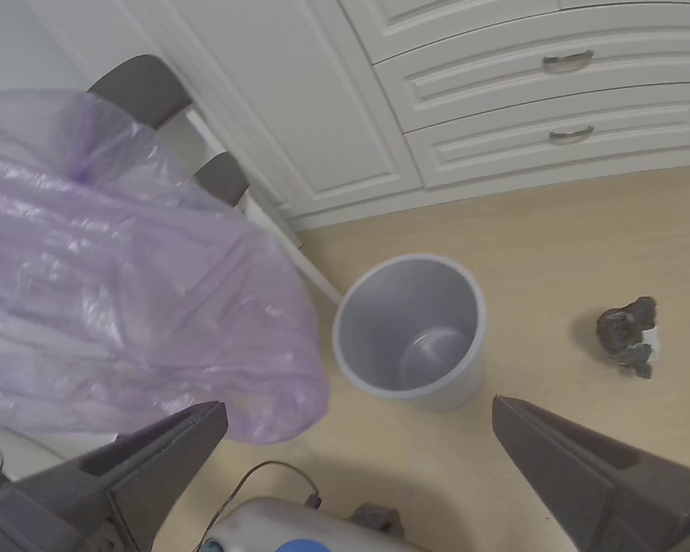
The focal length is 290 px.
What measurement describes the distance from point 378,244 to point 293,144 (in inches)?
14.88

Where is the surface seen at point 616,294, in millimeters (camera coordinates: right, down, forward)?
(543, 45, 444)

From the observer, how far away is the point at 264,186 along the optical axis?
36.00 inches

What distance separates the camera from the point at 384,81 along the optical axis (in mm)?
545

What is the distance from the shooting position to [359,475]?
0.514 metres

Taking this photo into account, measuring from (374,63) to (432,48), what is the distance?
0.409ft

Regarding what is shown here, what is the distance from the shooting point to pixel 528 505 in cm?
34.6

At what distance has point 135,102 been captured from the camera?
1.821 feet

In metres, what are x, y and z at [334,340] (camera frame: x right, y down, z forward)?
(-0.016, 0.099, 0.438)

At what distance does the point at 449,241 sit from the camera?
0.734 meters

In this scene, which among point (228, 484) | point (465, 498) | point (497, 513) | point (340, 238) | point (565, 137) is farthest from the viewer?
point (340, 238)

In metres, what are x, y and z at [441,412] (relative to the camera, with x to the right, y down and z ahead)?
(0.183, 0.263, 0.509)

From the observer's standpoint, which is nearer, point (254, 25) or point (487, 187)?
point (254, 25)

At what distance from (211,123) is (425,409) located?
0.900 metres

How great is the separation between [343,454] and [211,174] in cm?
68.1

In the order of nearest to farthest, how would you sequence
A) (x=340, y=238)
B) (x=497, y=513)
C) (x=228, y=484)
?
(x=497, y=513), (x=228, y=484), (x=340, y=238)

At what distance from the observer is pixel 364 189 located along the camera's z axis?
83.4cm

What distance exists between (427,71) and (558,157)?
0.393 meters

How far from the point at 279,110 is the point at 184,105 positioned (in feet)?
0.847

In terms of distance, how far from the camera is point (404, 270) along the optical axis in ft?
1.576

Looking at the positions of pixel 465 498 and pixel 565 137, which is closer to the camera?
pixel 465 498

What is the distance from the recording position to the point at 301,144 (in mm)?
741

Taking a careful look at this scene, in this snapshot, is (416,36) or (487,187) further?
(487,187)
